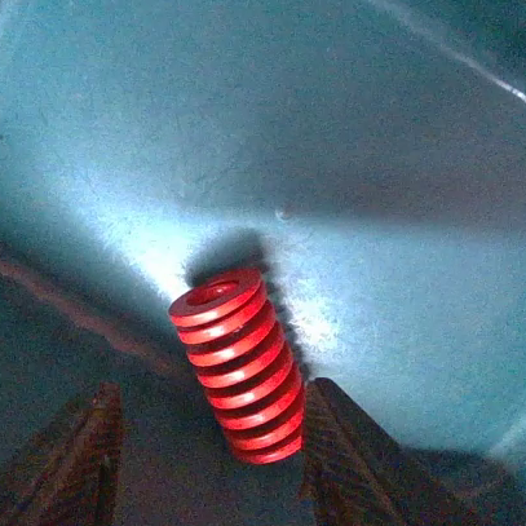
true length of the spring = 6 centimetres
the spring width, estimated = 3 centimetres
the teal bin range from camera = 16 centimetres
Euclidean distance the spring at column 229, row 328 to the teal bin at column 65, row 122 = 8 centimetres
